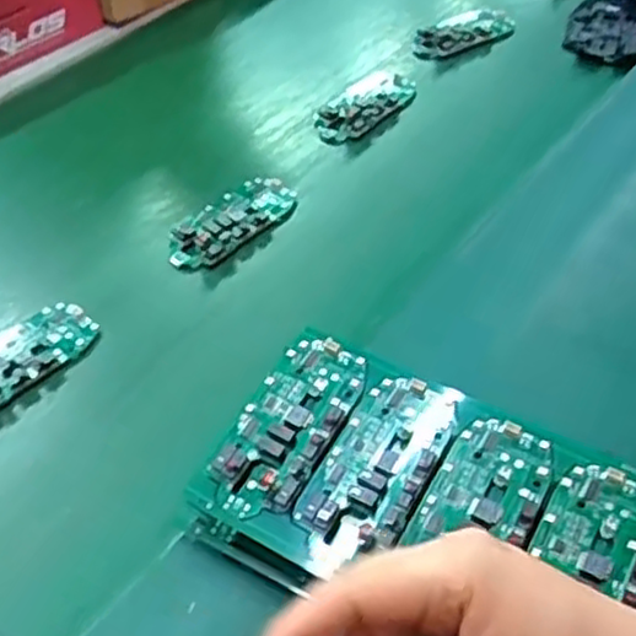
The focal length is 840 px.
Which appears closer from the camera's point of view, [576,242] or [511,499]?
[511,499]

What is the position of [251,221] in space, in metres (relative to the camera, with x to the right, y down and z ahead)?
(-0.045, -0.065, 0.562)

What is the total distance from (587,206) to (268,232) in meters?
0.213

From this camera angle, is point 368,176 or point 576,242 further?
point 368,176

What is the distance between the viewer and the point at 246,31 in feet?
2.784

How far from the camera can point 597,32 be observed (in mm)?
729

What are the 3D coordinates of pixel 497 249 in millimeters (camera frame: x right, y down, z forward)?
(123, -47, 571)

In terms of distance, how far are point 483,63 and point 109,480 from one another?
0.479m

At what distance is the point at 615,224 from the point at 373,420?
9.64 inches

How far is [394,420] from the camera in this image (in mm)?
398

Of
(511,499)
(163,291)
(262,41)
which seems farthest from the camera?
(262,41)

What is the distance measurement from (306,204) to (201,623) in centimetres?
30.1

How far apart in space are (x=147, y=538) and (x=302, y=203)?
10.39 inches

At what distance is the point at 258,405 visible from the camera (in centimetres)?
41.0

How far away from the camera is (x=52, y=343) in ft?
1.637

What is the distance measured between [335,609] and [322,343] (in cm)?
18.5

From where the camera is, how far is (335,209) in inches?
23.46

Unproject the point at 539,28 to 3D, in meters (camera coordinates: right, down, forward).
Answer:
(0.201, -0.262, 0.745)

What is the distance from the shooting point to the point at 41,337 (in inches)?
19.76

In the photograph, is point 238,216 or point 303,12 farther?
point 303,12

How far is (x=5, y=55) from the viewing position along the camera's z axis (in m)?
0.698

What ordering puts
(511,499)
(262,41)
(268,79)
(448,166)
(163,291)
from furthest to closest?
(262,41), (268,79), (448,166), (163,291), (511,499)

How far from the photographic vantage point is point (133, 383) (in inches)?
19.64
